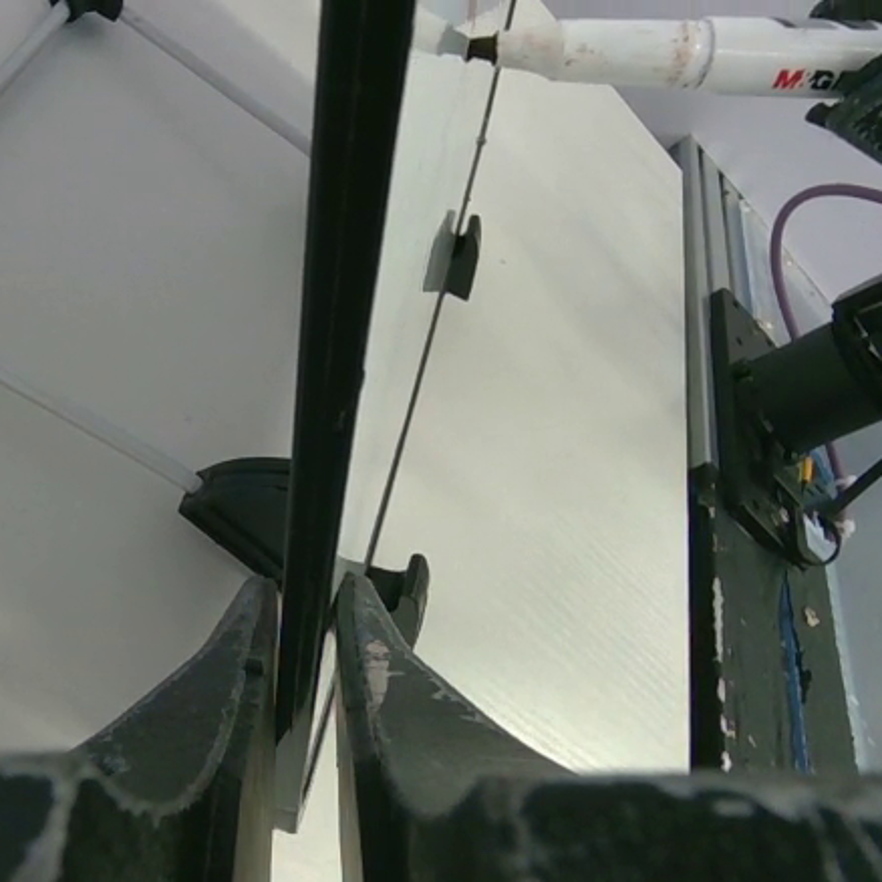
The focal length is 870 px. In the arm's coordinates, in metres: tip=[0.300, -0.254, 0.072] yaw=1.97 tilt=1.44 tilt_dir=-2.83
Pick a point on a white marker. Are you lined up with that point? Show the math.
White marker: at (727, 55)
Spot straight below the gripper: (132, 694)
Error right in the picture ≈ 0.008 m
Error up in the picture ≈ 0.049 m
Picture right, in the arm's axes = (cos(yaw), sin(yaw)) = (cos(1.97), sin(1.97)) = (-0.389, 0.921)
Picture up, in the arm's axes = (-sin(yaw), cos(yaw)) = (-0.921, -0.389)
Move = error right · picture right + error up · picture up = 0.008 · (-0.389, 0.921) + 0.049 · (-0.921, -0.389) = (-0.048, -0.012) m
New position = tip + move = (0.300, -0.254) + (-0.048, -0.012) = (0.252, -0.266) m
Length of the move = √((-0.048)² + (-0.012)²) = 0.049 m
Lined up (within 0.02 m)? 0.049 ≥ 0.02, so no
